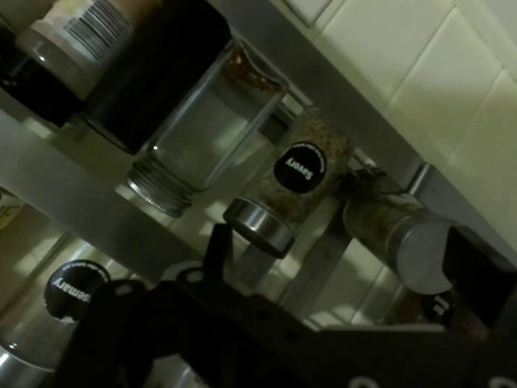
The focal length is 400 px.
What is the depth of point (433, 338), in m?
0.093
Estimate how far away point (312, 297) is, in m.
0.310
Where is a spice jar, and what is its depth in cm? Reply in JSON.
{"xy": [284, 193], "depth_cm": 22.4}
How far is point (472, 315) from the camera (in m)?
0.298
